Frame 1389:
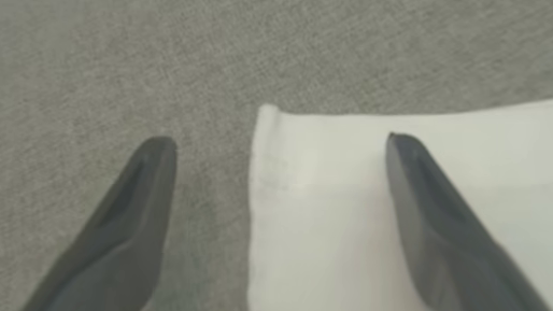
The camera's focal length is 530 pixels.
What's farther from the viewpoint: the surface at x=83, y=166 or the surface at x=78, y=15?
surface at x=78, y=15
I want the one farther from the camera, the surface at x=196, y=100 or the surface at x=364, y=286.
surface at x=196, y=100
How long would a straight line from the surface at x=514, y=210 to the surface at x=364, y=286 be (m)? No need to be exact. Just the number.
0.03
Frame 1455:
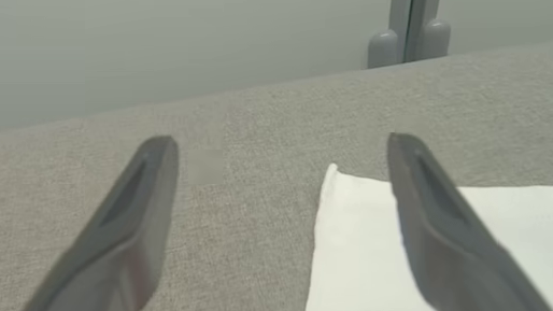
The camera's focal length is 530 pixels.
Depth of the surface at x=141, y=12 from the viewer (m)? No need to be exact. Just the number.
0.56
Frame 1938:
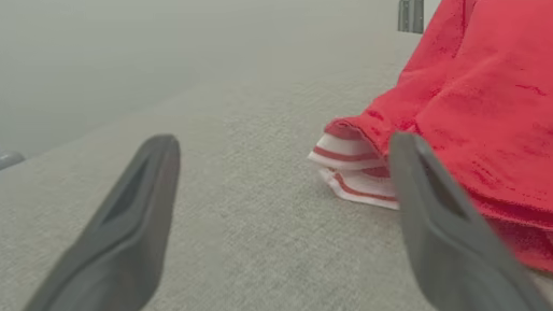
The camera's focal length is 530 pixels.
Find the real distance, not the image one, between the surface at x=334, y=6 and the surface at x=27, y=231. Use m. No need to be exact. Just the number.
0.84
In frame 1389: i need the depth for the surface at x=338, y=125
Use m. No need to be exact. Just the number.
0.12
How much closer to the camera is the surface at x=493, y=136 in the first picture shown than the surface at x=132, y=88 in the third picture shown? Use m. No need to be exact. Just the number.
0.62
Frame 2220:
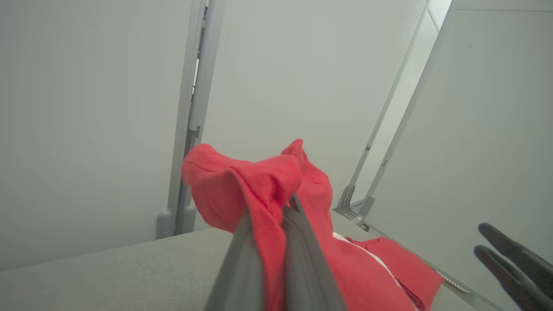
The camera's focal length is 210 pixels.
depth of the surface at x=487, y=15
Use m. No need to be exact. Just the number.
0.64
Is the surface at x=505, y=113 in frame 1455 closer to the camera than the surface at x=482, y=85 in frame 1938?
No
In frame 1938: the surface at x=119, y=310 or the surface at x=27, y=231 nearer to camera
surface at x=119, y=310
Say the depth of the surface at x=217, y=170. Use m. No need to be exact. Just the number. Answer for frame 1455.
0.28
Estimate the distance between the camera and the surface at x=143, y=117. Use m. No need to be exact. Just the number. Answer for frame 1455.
0.33
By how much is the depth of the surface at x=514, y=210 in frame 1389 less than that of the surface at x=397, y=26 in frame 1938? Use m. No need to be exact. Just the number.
1.10
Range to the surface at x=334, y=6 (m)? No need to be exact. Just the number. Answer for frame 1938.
1.00
